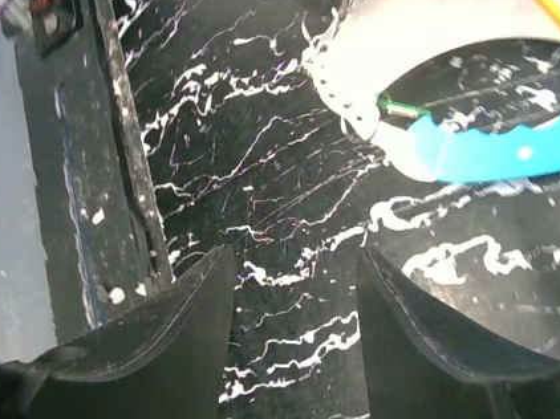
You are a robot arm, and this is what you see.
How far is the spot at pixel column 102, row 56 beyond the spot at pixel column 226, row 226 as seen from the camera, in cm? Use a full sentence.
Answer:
Seen from the camera, the spot at pixel column 102, row 56 lies further off than the spot at pixel column 226, row 226 by about 12.1 cm.
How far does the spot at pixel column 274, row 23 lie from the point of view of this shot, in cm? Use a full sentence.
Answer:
The image puts the spot at pixel column 274, row 23 at a depth of 38.7 cm.
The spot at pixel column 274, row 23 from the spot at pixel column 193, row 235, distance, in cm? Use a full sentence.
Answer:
Measured in 3D, the distance from the spot at pixel column 274, row 23 to the spot at pixel column 193, row 235 is 17.3 cm.
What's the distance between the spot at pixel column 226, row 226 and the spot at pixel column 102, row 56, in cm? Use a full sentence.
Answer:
The estimated distance from the spot at pixel column 102, row 56 to the spot at pixel column 226, row 226 is 24.2 cm.
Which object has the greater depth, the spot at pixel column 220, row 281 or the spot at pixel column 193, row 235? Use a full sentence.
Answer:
Between the spot at pixel column 220, row 281 and the spot at pixel column 193, row 235, the greater distance from the camera belongs to the spot at pixel column 193, row 235.
